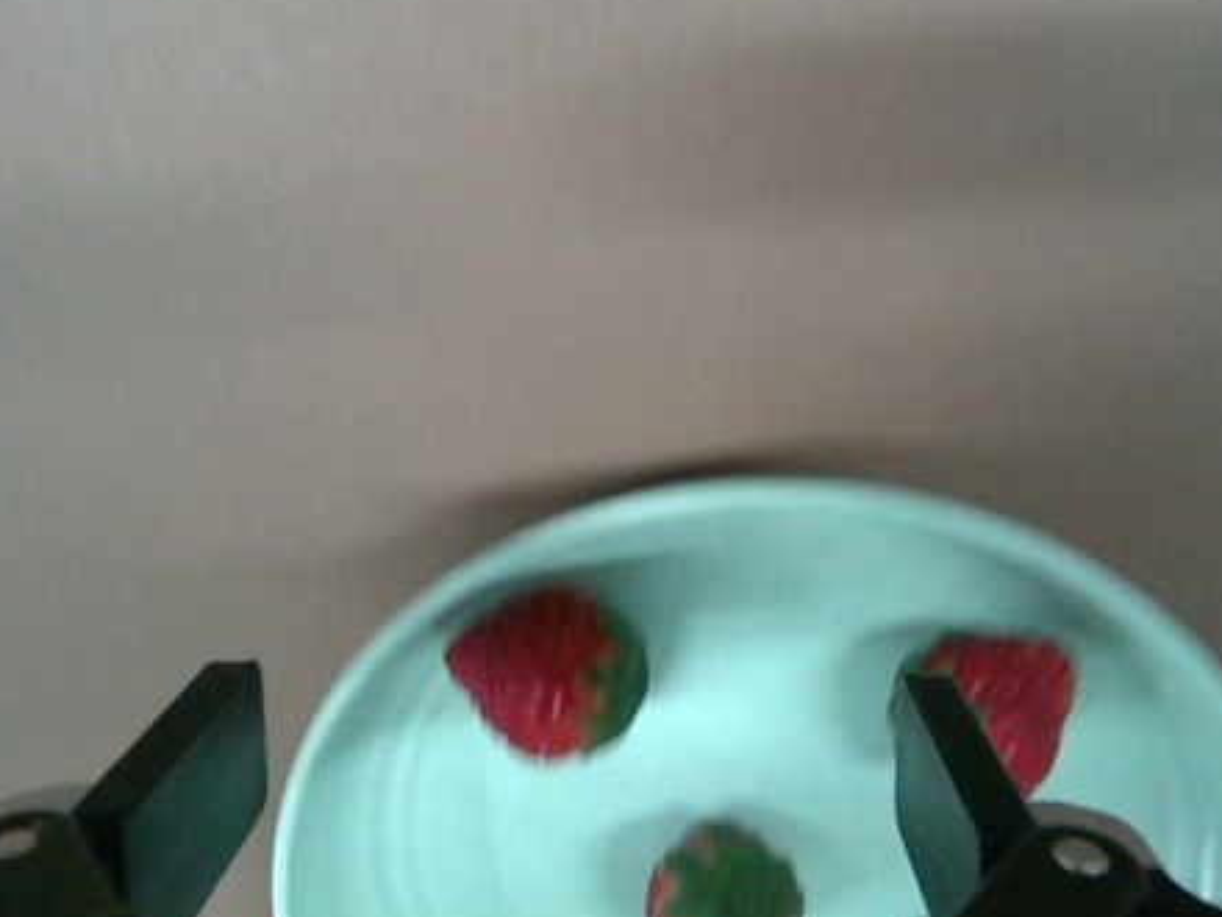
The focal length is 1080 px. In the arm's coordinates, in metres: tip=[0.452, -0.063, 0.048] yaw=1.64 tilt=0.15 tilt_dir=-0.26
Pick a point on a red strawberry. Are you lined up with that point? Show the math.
Red strawberry: pixel (551, 668)
Where the gripper would land: (609, 587)
Error right in the image ≈ -0.010 m
Error up in the image ≈ -0.009 m
Image right, in the arm's axes = (cos(yaw), sin(yaw)) = (cos(1.64), sin(1.64)) = (-0.069, 0.998)
Image up, in the arm's axes = (-sin(yaw), cos(yaw)) = (-0.998, -0.069)
Move = error right × image right + error up × image up = -0.010 × (-0.069, 0.998) + (-0.009) × (-0.998, -0.069) = (0.010, -0.009) m
Goal = tip + move = (0.452, -0.063) + (0.010, -0.009) = (0.462, -0.072) m
Length of the move = √(0.010² + (-0.009)²) = 0.013 m
Lined up (within 0.02 m)? 0.013 < 0.02, so yes
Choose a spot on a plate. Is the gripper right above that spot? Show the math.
Plate: pixel (440, 857)
Where the gripper would land: (609, 587)
Error right in the image ≈ -0.040 m
Error up in the image ≈ -0.067 m
Image right, in the arm's axes = (cos(yaw), sin(yaw)) = (cos(1.64), sin(1.64)) = (-0.069, 0.998)
Image up, in the arm's axes = (-sin(yaw), cos(yaw)) = (-0.998, -0.069)
Move = error right × image right + error up × image up = -0.040 × (-0.069, 0.998) + (-0.067) × (-0.998, -0.069) = (0.070, -0.035) m
Goal = tip + move = (0.452, -0.063) + (0.070, -0.035) = (0.522, -0.098) m
Length of the move = √(0.070² + (-0.035)²) = 0.078 m
Lined up (within 0.02 m)? 0.078 ≥ 0.02, so no
